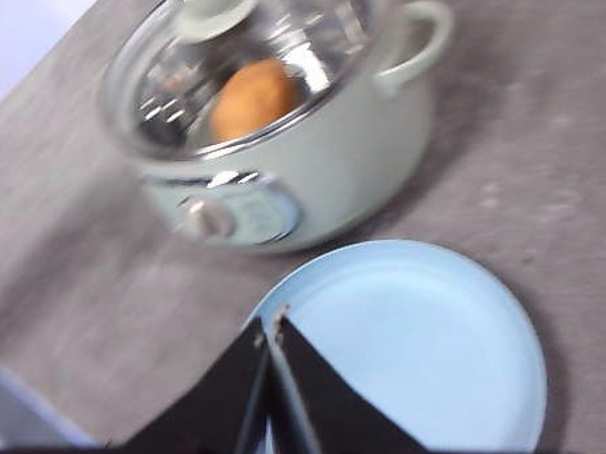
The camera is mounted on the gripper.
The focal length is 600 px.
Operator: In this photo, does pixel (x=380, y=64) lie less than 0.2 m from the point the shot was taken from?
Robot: no
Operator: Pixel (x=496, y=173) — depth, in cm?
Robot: 45.9
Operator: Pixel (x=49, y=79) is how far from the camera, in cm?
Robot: 84.6
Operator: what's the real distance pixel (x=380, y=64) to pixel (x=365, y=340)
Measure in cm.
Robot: 18.5
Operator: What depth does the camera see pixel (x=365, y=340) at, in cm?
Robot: 41.4
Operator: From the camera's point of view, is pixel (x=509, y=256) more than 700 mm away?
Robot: no
